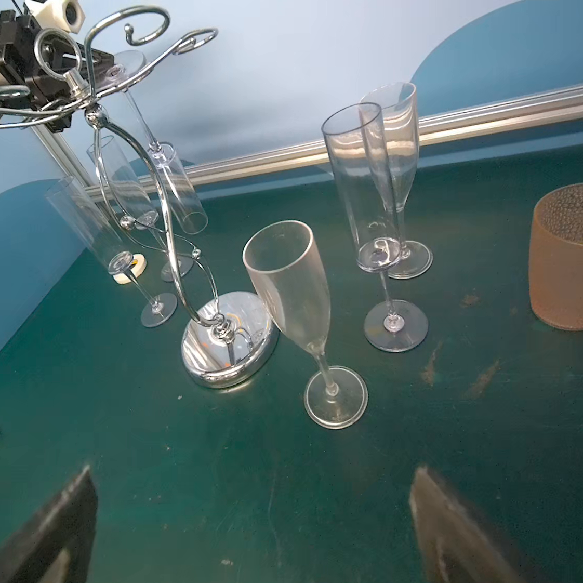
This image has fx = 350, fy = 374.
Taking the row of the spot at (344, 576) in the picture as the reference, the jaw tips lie above it.
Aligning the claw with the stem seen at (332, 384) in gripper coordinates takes 98 mm right and 178 mm down.
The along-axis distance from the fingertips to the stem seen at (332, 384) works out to 236 mm.
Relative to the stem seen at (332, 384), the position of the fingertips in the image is lower.
